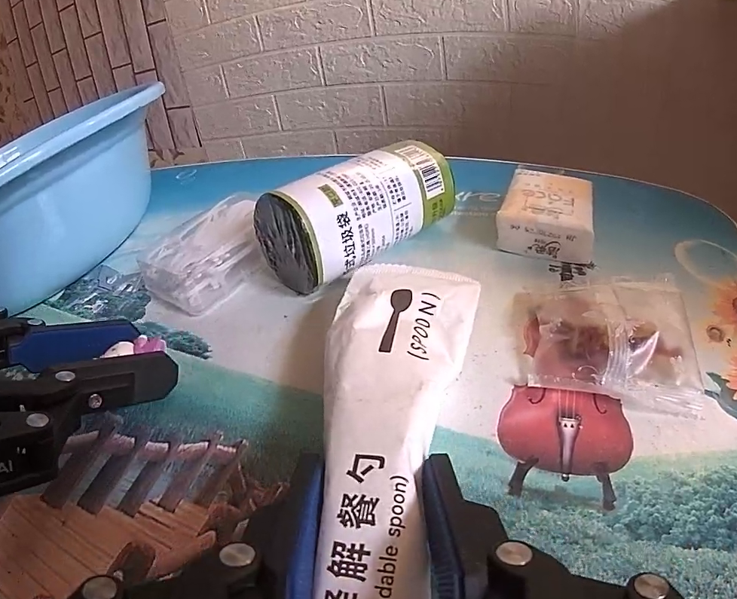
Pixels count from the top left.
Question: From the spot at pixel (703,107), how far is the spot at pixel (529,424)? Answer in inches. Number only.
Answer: 24.7

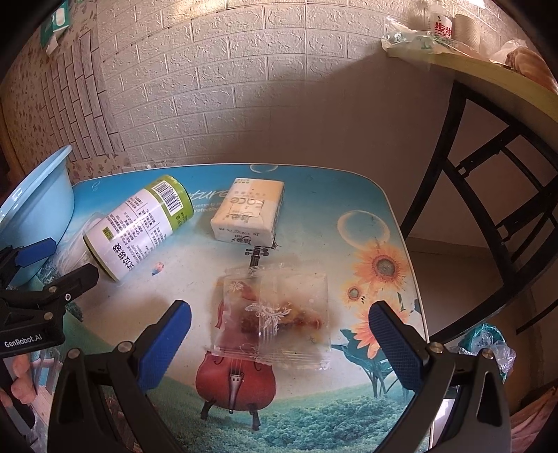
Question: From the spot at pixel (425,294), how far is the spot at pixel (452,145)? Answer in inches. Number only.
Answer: 23.8

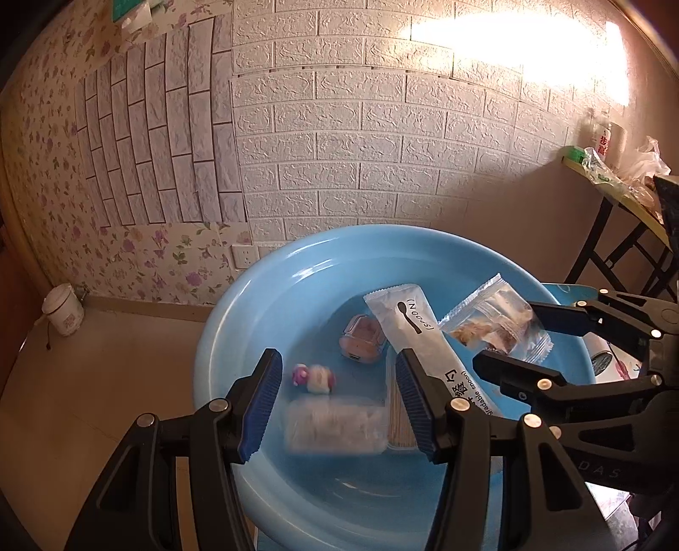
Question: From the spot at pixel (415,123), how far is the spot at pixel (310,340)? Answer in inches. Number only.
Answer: 21.4

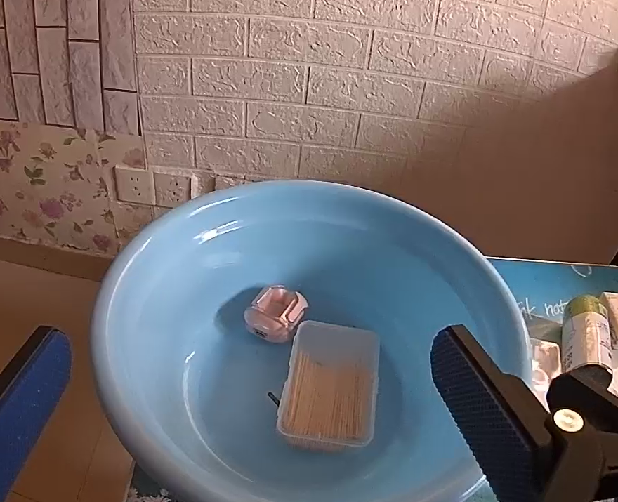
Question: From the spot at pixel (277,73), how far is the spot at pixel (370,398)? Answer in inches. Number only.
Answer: 22.3

